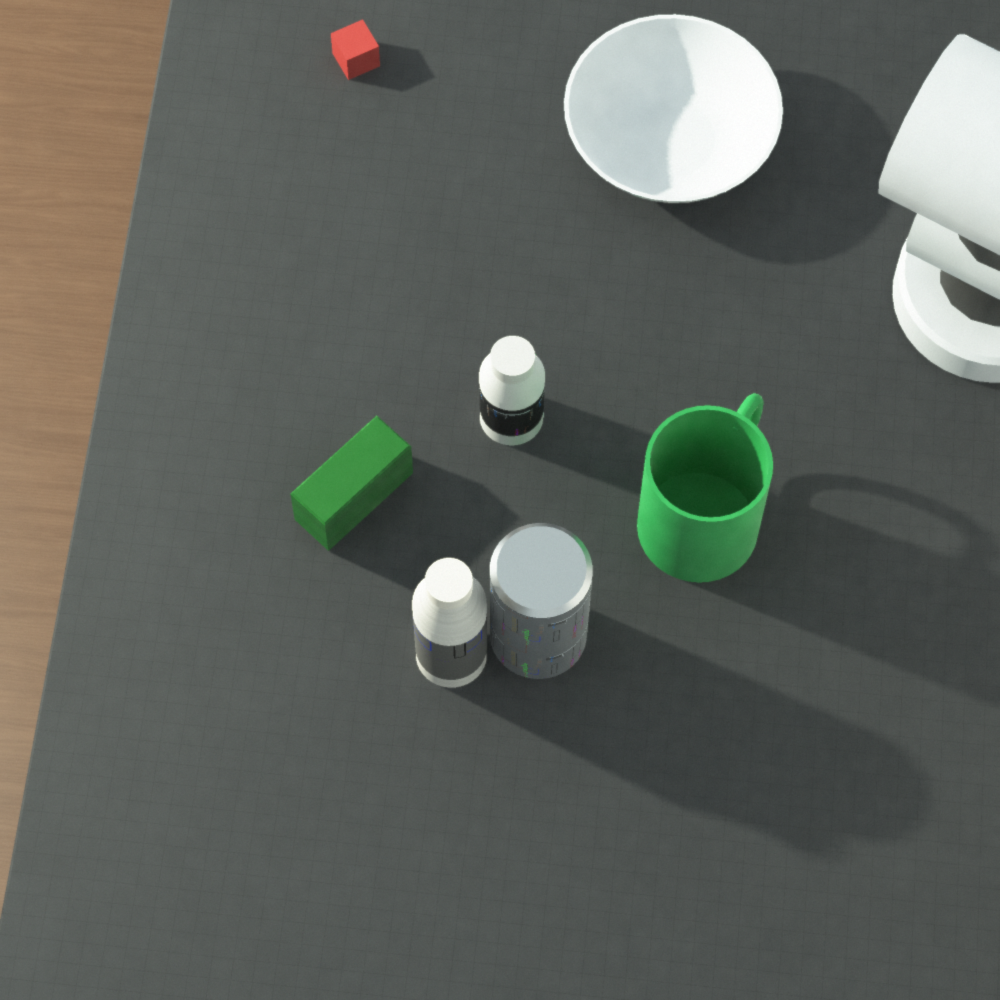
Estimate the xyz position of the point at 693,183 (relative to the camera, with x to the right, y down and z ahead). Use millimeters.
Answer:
(142, -232, 1945)

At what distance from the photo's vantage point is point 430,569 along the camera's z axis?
1682mm

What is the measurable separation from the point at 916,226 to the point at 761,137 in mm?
189

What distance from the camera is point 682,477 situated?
72.88 inches

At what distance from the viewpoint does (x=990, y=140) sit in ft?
4.955

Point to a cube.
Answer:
(355, 49)

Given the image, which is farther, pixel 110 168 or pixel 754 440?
pixel 110 168

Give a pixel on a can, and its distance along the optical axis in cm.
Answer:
(539, 600), 168.6 cm

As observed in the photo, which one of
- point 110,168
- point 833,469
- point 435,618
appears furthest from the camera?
point 110,168

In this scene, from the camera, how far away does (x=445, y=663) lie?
1.750 meters

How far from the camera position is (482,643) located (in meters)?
1.751

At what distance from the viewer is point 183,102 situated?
197.8cm

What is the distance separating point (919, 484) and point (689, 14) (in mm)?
419

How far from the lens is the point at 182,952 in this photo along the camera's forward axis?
5.635ft

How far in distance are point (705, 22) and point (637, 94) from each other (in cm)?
7.3

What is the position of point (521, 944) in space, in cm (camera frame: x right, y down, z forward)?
(1.4, 28.9, 172.1)

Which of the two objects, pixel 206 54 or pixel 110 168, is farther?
pixel 110 168

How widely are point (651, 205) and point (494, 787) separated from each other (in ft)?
1.510

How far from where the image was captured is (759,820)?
1.755 m
